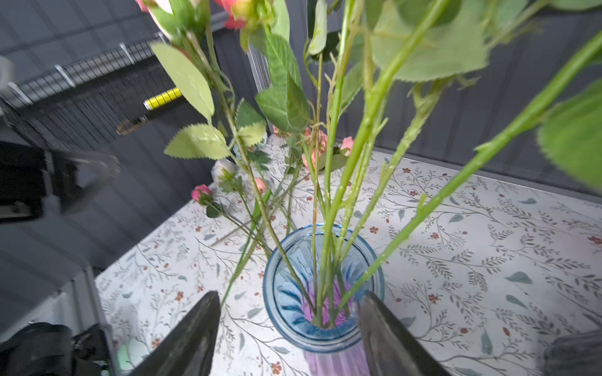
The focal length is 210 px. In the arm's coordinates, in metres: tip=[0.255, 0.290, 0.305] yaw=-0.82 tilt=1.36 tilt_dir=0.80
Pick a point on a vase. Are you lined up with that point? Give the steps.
Vase: pixel (333, 347)
Going straight down, the gripper lands at: (313, 356)
Gap right in the image ≈ 0.014 m
Gap up in the image ≈ 0.003 m
Image right, in the arm's axes = (cos(yaw), sin(yaw)) = (cos(-0.82), sin(-0.82)) = (0.682, -0.731)
Image up, in the arm's axes = (-sin(yaw), cos(yaw)) = (0.731, 0.682)
Move = gap right × image right + gap up × image up = 0.014 × (0.682, -0.731) + 0.003 × (0.731, 0.682) = (0.012, -0.008) m
New position = tip + move = (0.255, 0.290) + (0.012, -0.008) = (0.267, 0.282) m
Length of the move = √(0.012² + (-0.008)²) = 0.014 m
Lined up (within 0.02 m)? 0.014 < 0.02, so yes
